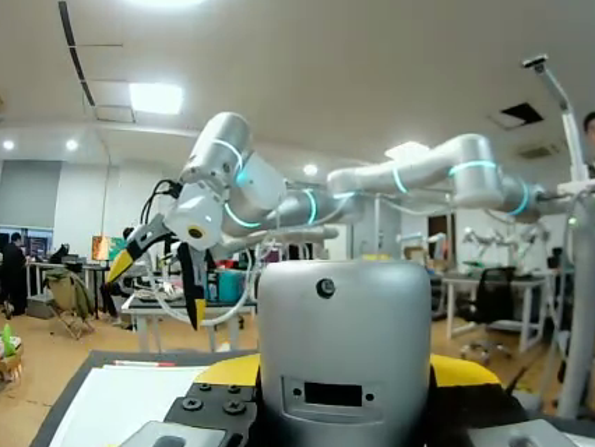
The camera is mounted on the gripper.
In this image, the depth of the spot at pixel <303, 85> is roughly 8.8 feet.
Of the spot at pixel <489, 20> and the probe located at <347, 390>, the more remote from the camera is the spot at pixel <489, 20>.
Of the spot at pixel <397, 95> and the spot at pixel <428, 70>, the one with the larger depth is the spot at pixel <397, 95>.
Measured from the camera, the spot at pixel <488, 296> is 7.3 feet away.
